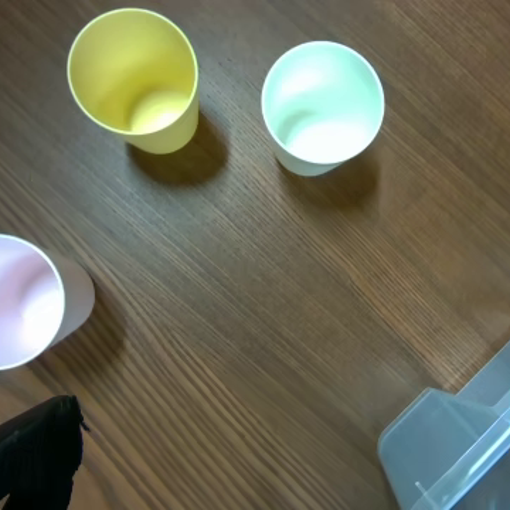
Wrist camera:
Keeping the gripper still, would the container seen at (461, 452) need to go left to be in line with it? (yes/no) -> yes
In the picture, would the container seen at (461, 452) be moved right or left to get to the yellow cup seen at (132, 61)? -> left
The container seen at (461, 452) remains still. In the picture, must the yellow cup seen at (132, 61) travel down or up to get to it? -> down
